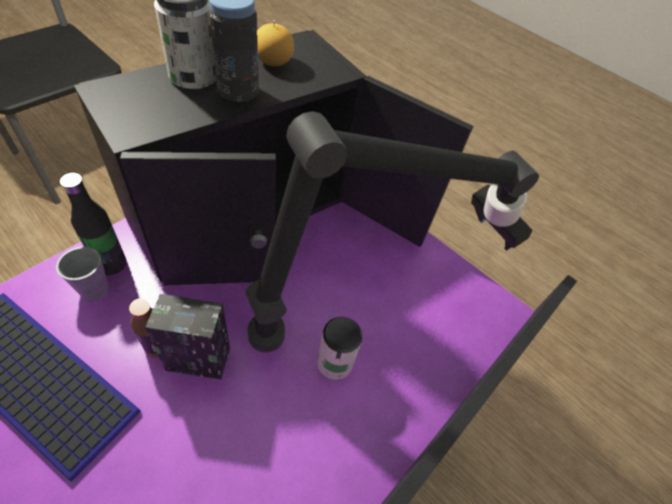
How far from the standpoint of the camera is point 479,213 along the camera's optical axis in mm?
934

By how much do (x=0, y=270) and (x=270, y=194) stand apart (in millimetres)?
1439

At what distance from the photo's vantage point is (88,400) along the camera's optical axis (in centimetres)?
73.1

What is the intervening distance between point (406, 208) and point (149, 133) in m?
0.531

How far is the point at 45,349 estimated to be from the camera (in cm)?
77.2

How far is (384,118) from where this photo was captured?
2.798 ft

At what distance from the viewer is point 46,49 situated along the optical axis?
5.532 ft

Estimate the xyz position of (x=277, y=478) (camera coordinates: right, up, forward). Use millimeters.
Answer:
(-92, -356, 709)

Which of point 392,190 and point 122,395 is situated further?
point 392,190

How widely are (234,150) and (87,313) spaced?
1.472 ft

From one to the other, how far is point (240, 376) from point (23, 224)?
1.455 metres

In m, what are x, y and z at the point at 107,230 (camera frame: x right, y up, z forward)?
(-0.411, 0.039, 0.814)

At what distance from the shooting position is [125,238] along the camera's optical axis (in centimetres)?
95.0

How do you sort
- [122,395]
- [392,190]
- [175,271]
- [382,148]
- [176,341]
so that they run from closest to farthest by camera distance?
[382,148], [176,341], [122,395], [175,271], [392,190]

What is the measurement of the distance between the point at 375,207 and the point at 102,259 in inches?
22.47

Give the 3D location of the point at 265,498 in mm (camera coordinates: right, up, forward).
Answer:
(-107, -377, 690)

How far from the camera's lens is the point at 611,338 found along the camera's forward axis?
5.745ft

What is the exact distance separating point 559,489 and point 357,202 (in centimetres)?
111.8

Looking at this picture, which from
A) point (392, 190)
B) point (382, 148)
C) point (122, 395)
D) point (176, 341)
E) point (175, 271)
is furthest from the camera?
point (392, 190)

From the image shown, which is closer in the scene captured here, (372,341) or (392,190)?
(372,341)

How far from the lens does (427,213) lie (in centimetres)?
94.3

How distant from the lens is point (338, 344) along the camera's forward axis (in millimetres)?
725

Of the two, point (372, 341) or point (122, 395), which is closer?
point (122, 395)
